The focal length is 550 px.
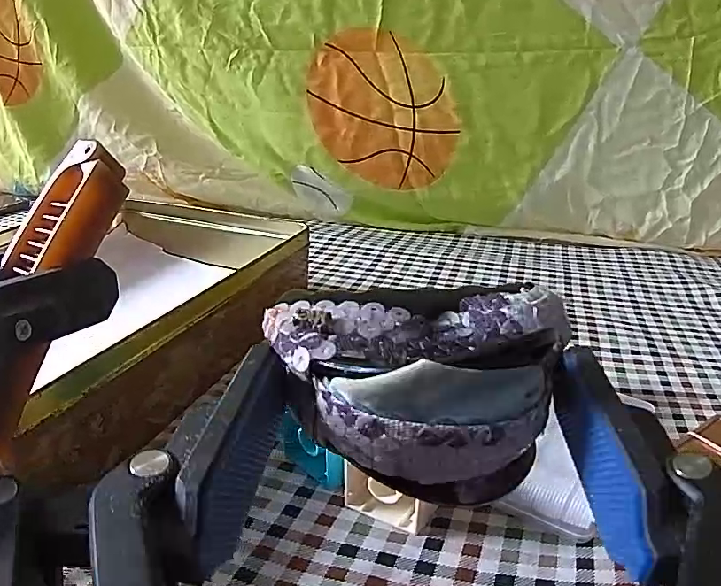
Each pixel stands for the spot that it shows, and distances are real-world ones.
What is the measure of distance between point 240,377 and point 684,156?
0.513 metres

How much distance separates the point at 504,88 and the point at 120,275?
14.84 inches

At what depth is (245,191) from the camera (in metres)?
0.591

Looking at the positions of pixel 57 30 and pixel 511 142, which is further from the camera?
pixel 57 30

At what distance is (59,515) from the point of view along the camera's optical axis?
73mm

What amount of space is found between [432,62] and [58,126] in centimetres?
46.7

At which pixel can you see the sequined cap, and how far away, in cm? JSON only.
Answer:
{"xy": [430, 385], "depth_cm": 9.6}

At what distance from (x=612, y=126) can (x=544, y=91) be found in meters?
0.076

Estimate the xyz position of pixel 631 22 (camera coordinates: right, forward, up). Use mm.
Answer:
(257, 425, 253)

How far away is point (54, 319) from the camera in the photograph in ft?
0.406

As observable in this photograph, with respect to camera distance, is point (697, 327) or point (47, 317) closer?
point (47, 317)

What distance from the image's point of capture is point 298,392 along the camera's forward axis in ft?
0.366

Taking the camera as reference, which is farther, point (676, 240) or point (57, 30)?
point (57, 30)

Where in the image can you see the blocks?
(384, 500)

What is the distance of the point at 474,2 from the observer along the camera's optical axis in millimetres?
448

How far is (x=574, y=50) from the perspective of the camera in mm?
447

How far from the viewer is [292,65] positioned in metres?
0.502

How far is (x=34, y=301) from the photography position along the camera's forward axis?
0.118 meters

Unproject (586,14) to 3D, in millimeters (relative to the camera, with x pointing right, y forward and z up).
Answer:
(212, 432, 259)
